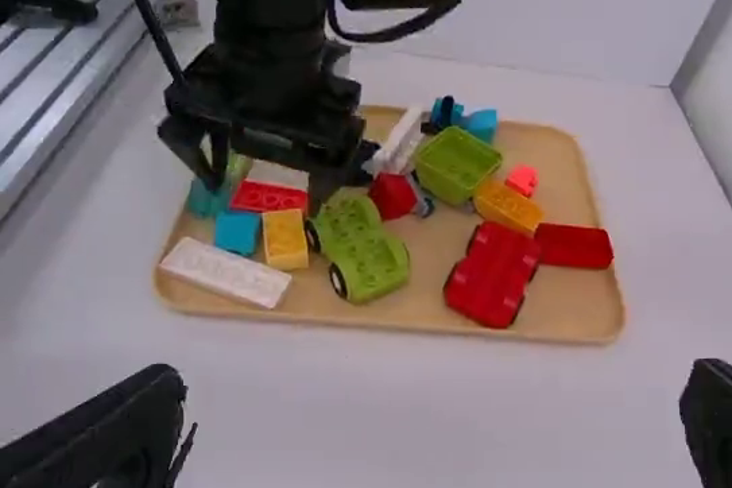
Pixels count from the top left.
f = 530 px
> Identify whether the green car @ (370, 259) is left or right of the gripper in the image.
left
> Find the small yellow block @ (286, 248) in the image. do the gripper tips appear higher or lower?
lower
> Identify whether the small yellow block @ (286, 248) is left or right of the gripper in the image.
left
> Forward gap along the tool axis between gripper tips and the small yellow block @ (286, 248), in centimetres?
29.1 cm
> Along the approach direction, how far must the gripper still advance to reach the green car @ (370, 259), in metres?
0.287 m
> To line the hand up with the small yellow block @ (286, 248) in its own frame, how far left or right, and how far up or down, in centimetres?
left by 11.9 cm and down by 14.8 cm
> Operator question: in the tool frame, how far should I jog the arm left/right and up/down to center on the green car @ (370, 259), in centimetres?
left by 5.2 cm and down by 15.5 cm
